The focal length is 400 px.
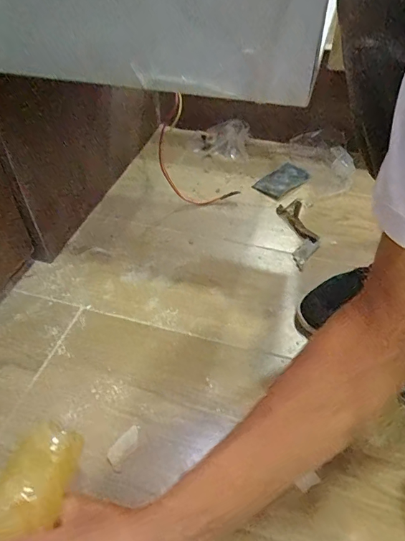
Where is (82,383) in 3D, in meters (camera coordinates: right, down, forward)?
(-0.150, 0.141, 0.500)

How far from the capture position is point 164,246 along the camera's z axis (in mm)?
680

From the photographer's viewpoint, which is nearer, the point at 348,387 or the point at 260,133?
the point at 348,387

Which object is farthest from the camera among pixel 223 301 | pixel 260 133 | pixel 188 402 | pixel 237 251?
pixel 260 133

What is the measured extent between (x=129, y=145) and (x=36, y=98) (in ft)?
1.21

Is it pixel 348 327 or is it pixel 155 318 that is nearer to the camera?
pixel 348 327

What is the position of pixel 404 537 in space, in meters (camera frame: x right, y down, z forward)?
(0.194, 0.255, 0.387)

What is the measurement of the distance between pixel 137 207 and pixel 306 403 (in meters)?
0.53

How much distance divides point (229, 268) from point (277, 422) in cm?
34.0

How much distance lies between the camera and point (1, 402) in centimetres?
48.5

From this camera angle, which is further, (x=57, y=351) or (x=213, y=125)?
(x=213, y=125)

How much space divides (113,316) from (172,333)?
3.66 inches

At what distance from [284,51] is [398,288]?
0.22m

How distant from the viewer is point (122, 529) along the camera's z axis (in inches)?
11.86

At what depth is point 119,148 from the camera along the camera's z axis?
88.1 cm

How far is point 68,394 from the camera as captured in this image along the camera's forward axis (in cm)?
49.0

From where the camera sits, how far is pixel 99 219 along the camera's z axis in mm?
725

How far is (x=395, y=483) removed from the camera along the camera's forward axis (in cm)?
42.2

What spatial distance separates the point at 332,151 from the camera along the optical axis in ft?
2.79

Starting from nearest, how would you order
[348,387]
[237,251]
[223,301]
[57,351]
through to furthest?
[348,387]
[57,351]
[223,301]
[237,251]

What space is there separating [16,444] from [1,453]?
0.02 metres

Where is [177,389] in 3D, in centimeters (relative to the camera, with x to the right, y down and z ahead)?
(-3.1, 14.7, 49.5)

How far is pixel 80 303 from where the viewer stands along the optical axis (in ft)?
1.95
